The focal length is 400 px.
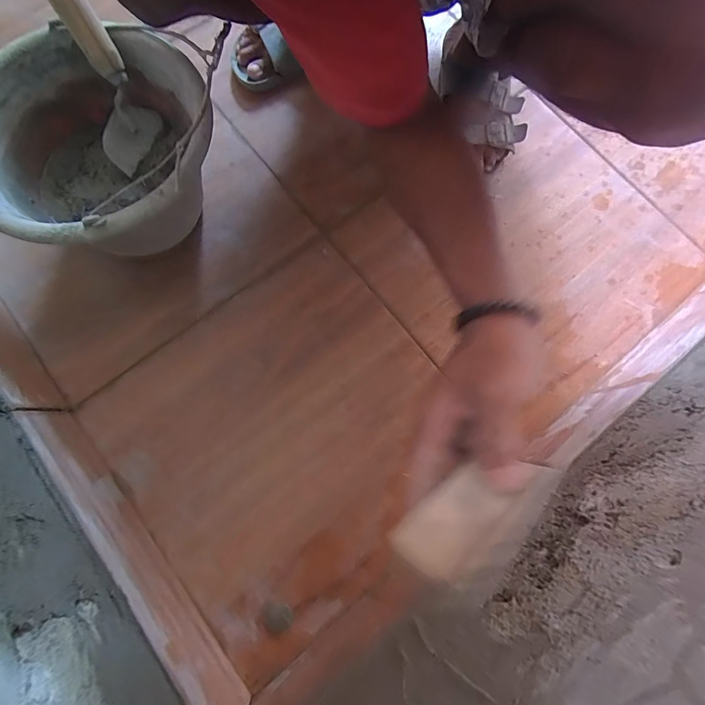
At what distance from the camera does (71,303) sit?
1.539ft

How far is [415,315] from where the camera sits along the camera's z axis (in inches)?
20.38

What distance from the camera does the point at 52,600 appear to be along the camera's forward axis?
294mm

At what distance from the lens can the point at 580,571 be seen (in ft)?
0.921

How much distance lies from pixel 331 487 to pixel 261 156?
0.455 meters

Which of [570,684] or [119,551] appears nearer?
[570,684]

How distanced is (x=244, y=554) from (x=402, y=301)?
353 mm

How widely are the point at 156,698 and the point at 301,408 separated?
0.907 feet

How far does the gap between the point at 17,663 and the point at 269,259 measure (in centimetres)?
42.5

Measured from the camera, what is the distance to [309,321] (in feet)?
1.662

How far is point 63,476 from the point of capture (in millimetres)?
386

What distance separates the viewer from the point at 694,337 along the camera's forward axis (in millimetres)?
444

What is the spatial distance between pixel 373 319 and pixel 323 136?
272 millimetres

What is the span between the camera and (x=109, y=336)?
472mm

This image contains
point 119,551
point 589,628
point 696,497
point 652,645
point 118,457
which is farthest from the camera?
point 118,457

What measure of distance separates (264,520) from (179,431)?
0.145m

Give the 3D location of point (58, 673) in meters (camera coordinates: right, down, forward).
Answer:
(-0.193, 0.209, 0.267)

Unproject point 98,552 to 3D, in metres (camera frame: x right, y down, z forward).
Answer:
(-0.229, 0.178, 0.360)

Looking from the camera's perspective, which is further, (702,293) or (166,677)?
(702,293)

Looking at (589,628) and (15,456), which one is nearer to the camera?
(589,628)

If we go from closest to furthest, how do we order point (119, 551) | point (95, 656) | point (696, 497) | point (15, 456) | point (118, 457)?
point (696, 497)
point (95, 656)
point (15, 456)
point (119, 551)
point (118, 457)

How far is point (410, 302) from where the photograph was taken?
52.0 centimetres

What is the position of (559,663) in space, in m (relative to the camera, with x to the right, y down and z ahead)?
(0.111, 0.167, 0.234)
